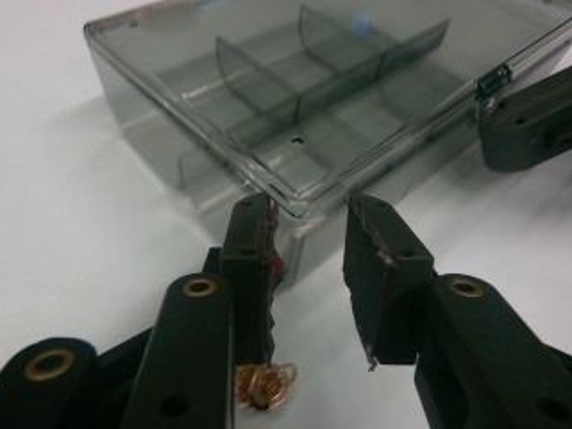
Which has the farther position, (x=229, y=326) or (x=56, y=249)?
(x=56, y=249)

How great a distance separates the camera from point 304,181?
17.0 centimetres

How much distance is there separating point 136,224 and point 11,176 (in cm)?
6.1

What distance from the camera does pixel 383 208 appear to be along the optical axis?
0.302 feet

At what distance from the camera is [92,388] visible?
56 millimetres

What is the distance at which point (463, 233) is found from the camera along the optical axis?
16.6 centimetres

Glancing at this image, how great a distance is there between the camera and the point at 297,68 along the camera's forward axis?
0.221m

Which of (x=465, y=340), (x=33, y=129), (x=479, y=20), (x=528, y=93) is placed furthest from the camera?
(x=479, y=20)

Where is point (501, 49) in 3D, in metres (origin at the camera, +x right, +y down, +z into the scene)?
(0.114, -0.087, 0.207)

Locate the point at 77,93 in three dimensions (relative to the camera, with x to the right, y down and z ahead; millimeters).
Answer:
(-107, -62, 195)

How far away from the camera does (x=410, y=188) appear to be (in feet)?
0.557

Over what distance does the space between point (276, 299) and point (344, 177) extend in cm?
5.4

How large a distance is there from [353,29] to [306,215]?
7.75 inches

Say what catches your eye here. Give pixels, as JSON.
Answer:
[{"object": "clear compartment box", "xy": [324, 99]}]

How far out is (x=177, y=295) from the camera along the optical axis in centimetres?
6.7

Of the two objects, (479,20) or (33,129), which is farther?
(479,20)

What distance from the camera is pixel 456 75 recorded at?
230mm

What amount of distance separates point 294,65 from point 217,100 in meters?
0.055
